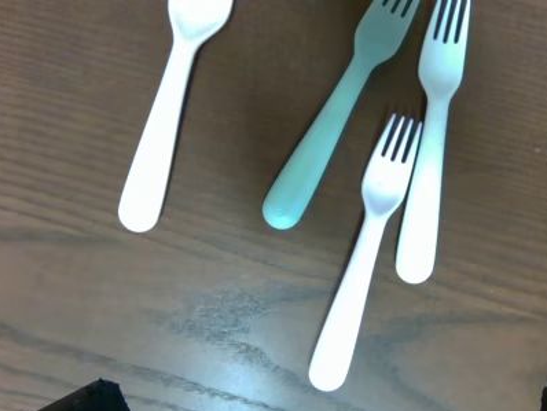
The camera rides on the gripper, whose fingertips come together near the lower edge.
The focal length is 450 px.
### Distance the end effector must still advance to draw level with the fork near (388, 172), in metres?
0.18 m

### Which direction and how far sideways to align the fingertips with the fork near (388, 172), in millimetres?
34 mm right

